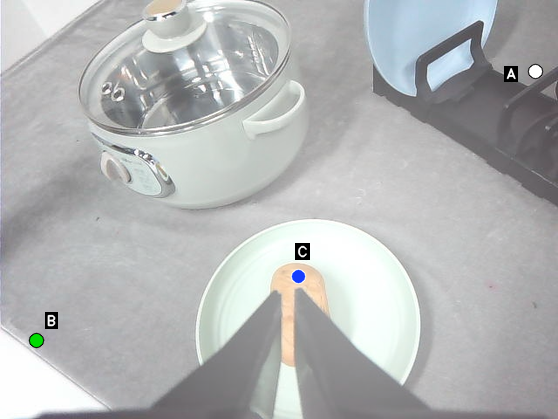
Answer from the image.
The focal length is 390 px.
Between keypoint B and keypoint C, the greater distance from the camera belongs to keypoint B.
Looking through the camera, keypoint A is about 51.7 cm away.
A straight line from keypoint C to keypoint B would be 29.3 cm long.
